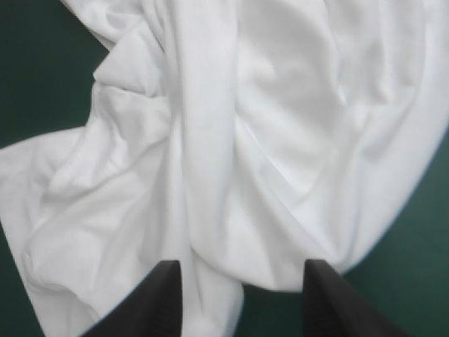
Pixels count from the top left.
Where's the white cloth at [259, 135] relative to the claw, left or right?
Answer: right
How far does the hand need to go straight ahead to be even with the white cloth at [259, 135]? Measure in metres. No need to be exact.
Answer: 0.16
